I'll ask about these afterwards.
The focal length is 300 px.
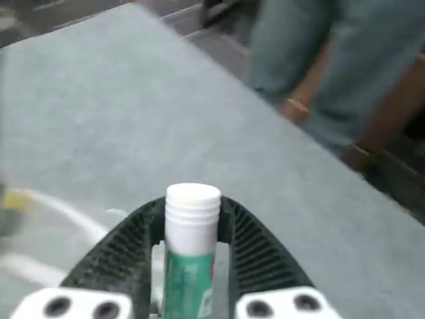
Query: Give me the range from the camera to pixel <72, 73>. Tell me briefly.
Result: Estimated at 505 millimeters.
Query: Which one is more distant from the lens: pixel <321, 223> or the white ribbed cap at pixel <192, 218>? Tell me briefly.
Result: Pixel <321, 223>, by depth.
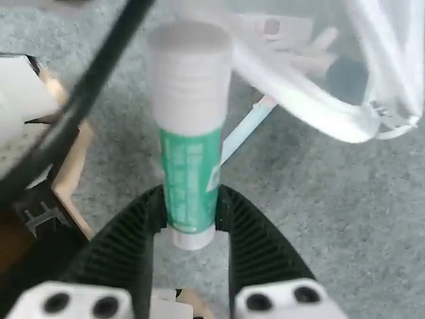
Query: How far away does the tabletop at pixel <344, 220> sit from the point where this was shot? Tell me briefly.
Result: I'd estimate 269 millimeters.
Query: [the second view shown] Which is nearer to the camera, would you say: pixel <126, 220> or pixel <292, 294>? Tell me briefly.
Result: Should be pixel <292, 294>.
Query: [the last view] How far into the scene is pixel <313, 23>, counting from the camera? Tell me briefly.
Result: It's roughly 223 millimeters from the lens.
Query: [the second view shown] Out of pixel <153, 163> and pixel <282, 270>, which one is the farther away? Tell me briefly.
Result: It would be pixel <153, 163>.
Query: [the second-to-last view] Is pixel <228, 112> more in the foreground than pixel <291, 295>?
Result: Nope.
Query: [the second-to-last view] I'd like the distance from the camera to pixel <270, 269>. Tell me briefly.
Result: I'd say 90 millimeters.
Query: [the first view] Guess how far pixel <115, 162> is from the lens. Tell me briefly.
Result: Depth: 423 millimeters.
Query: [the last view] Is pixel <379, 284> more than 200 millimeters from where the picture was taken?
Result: Yep.
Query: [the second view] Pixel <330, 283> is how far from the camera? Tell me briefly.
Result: Approximately 286 millimeters.
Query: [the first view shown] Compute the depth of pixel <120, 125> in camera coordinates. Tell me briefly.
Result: Roughly 460 millimeters from the viewpoint.
